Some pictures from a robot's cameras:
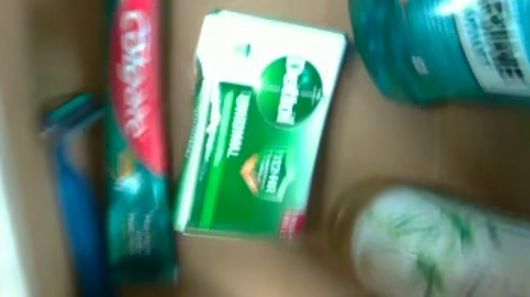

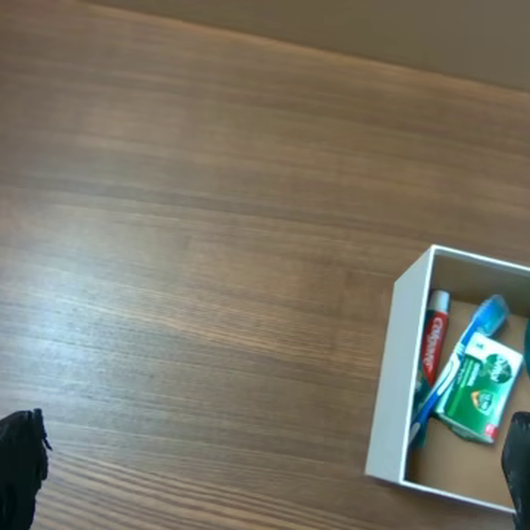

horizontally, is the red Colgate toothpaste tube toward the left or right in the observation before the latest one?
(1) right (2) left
2
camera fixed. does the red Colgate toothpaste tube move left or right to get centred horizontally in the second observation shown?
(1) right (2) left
2
